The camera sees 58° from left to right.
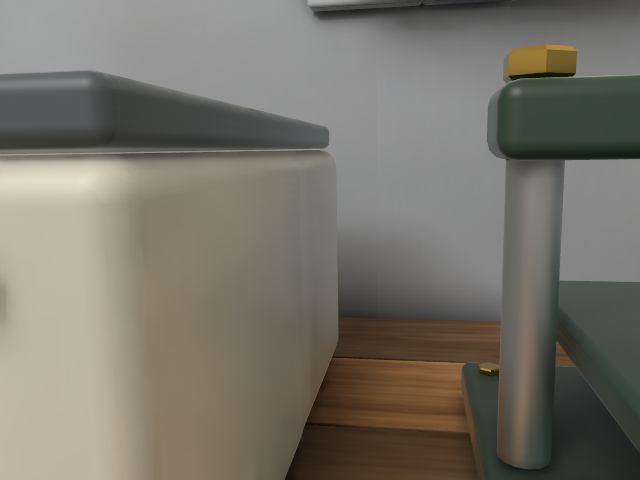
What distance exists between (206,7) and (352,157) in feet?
0.640

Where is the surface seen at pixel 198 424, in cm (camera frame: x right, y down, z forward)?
(-3.2, 4.8, 15.1)

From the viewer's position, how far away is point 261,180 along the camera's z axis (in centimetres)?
21.1

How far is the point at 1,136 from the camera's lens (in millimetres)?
119

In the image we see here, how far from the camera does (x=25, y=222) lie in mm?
115

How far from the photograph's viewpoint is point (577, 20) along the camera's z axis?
0.492 metres

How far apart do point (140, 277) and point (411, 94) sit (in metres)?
0.443

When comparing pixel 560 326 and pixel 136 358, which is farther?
pixel 560 326

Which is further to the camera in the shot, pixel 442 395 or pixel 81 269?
pixel 442 395

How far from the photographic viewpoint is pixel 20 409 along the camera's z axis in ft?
0.399

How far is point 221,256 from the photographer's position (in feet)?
0.551

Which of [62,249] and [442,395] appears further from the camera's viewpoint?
[442,395]

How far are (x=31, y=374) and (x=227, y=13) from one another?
0.482 m

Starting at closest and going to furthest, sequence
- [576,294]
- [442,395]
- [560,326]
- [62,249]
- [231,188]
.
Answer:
[62,249]
[231,188]
[560,326]
[576,294]
[442,395]

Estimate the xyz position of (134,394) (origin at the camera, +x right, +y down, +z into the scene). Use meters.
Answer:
(-0.039, 0.032, 0.121)

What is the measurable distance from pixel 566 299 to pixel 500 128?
117 mm

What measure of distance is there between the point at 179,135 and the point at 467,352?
0.350m

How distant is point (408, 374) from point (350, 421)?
0.270ft

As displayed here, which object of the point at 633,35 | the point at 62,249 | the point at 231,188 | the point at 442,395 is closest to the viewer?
the point at 62,249

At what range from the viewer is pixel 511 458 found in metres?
0.242

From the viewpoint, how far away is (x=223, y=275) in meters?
0.170

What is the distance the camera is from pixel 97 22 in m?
0.560

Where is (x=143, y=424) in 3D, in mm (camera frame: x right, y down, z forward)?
(-37, 39, 123)
